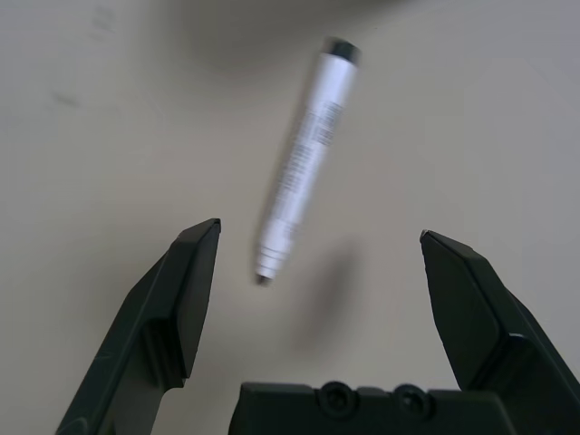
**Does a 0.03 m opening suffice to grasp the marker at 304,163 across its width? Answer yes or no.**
Yes.

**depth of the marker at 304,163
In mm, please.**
~165 mm.

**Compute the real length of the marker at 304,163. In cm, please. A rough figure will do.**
~12 cm.

